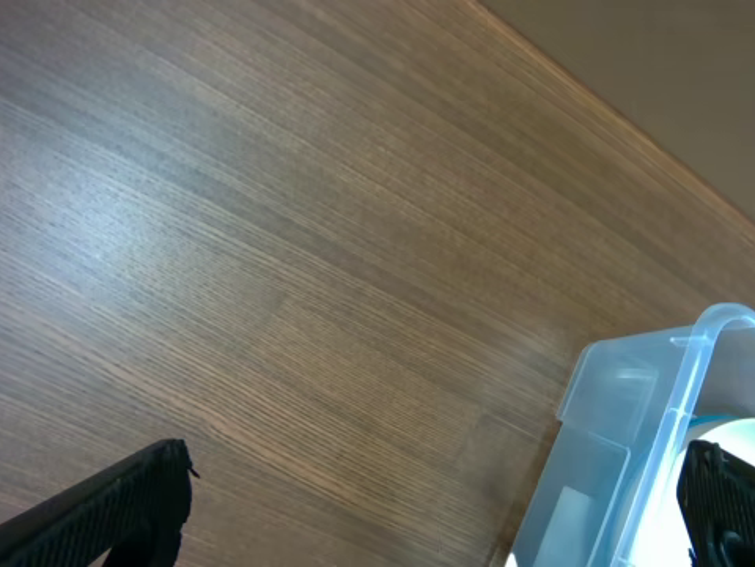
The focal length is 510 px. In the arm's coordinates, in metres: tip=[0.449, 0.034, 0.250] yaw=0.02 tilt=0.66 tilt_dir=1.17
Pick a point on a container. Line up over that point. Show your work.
Container: pixel (722, 367)
Spot straight below the gripper: (316, 385)
Gap right in the image ≈ 0.254 m
Gap up in the image ≈ 0.014 m
Image right, in the arm's axes = (cos(yaw), sin(yaw)) = (cos(0.02), sin(0.02)) = (1.000, 0.020)
Image up, in the arm's axes = (-sin(yaw), cos(yaw)) = (-0.020, 1.000)
Move = gap right × image right + gap up × image up = 0.254 × (1.000, 0.020) + 0.014 × (-0.020, 1.000) = (0.254, 0.019) m
Target = tip + move = (0.449, 0.034) + (0.254, 0.019) = (0.703, 0.053) m
Length of the move = √(0.254² + 0.019²) = 0.255 m
Lined up to begin with (within 0.02 m)? 0.255 ≥ 0.02, so no
